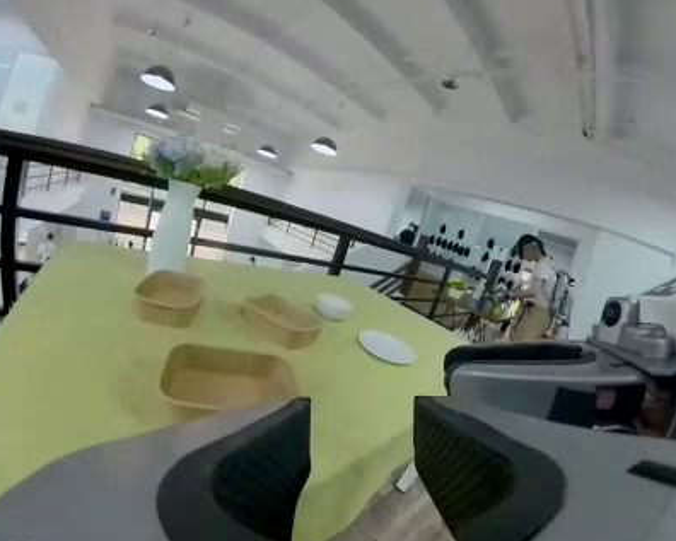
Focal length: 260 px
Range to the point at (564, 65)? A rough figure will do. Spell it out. One hundred eighty-one centimetres.
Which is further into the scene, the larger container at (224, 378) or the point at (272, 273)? The point at (272, 273).
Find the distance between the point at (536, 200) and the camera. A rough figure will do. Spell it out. Three hundred twenty-one centimetres.
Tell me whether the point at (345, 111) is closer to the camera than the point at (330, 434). No.
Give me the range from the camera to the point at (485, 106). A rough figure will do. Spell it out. Three hundred thirty-eight centimetres.
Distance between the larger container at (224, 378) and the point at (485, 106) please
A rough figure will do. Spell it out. Four hundred eighty-eight centimetres.
